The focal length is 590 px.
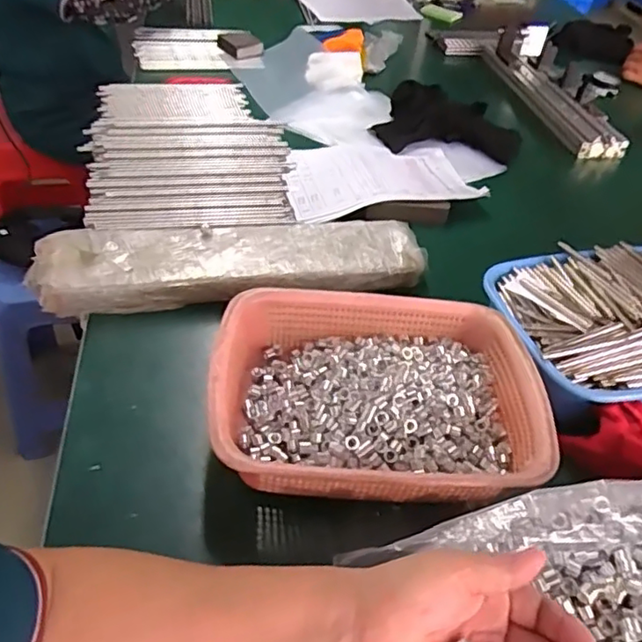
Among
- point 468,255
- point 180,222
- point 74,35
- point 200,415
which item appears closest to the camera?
point 200,415

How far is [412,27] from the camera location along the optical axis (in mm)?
1498

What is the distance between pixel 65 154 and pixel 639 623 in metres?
1.349

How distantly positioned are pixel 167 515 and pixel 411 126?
0.731 m

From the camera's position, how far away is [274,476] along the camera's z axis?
461 mm

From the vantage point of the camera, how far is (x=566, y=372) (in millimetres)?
566

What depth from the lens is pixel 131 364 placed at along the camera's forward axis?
59.9cm

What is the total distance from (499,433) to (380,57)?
0.971 metres

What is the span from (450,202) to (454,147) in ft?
0.734

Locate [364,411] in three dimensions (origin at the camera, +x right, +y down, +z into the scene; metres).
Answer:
(0.038, 0.080, 0.524)

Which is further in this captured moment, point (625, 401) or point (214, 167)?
point (214, 167)

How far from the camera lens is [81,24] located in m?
1.113

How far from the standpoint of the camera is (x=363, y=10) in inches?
60.74

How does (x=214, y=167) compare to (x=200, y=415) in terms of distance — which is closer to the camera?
(x=200, y=415)

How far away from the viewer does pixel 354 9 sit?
5.062ft

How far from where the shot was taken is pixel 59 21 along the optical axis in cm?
109.8

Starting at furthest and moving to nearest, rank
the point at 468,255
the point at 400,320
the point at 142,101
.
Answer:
the point at 142,101 → the point at 468,255 → the point at 400,320

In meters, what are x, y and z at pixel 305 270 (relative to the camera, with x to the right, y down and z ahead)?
(-0.018, -0.059, 0.689)

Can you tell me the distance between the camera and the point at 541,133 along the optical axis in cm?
125.6

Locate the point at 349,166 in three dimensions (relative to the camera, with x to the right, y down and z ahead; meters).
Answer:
(0.045, -0.241, 0.929)

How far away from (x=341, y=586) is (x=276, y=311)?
30.7 centimetres

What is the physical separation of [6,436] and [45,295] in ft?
2.706

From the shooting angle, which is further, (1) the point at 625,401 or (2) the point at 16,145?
(2) the point at 16,145
